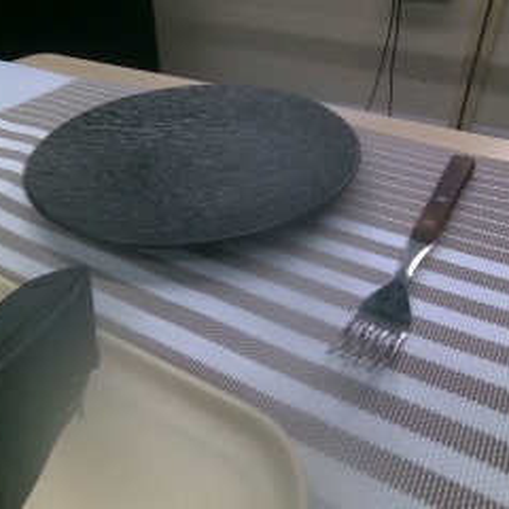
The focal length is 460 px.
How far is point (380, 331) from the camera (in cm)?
19.9
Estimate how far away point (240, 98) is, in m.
0.364
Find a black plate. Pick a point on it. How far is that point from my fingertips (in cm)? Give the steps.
Where the fingertips would meet: at (300, 281), depth ≈ 11.2 cm
Black plate: at (187, 164), depth ≈ 30.5 cm
Forward = object depth - fingertip depth = 30.5 - 11.2 = 19.3 cm
Right of the fingertips ≈ -5.9 cm
Down from the fingertips ≈ -6.6 cm
Total distance = √(forward² + right² + down²) = √(19.3² + (-5.9)² + (-6.6)²) = 21.2 cm
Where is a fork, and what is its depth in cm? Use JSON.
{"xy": [376, 331], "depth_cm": 19.9}
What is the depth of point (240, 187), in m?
0.277
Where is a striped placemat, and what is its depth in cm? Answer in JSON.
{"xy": [429, 431], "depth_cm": 16.3}
